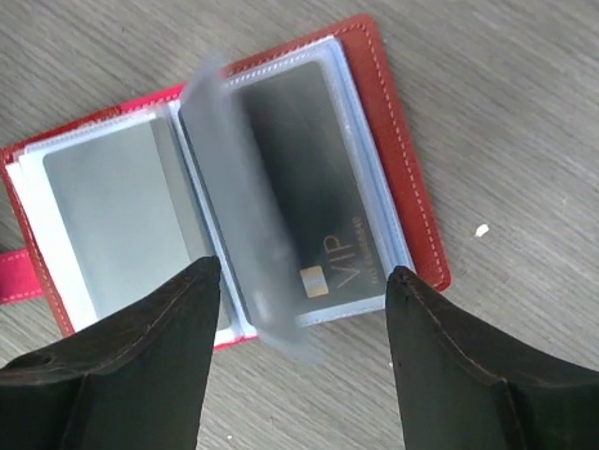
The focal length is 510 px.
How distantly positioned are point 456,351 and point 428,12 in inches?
5.30

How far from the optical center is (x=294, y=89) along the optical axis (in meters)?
0.176

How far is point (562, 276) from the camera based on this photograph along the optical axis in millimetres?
183

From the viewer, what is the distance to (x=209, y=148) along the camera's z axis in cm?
18.6

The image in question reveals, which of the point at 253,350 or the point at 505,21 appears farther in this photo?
the point at 253,350

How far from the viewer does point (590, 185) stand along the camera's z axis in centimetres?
17.6

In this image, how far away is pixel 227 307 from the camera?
19.8 centimetres

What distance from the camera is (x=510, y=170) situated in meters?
0.180

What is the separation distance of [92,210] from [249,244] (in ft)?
0.221

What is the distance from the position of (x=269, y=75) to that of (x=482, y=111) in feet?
0.252

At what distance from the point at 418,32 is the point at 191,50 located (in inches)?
3.34

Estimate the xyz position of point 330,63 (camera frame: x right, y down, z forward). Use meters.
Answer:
(0.011, -0.056, 0.173)

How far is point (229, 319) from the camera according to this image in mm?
199

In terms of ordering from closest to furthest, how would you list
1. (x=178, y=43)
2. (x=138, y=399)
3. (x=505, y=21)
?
(x=138, y=399)
(x=505, y=21)
(x=178, y=43)

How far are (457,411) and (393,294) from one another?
0.195 feet

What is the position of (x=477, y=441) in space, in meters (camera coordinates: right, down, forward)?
(0.025, 0.030, 0.070)

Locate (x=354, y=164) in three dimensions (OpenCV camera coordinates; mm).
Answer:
(20, -21, 177)

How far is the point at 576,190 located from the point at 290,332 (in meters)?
0.117

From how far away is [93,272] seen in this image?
207mm

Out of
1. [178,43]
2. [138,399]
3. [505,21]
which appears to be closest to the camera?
[138,399]

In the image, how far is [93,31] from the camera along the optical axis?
0.645 feet

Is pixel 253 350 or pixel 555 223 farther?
pixel 253 350

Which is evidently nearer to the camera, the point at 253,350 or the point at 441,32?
the point at 441,32
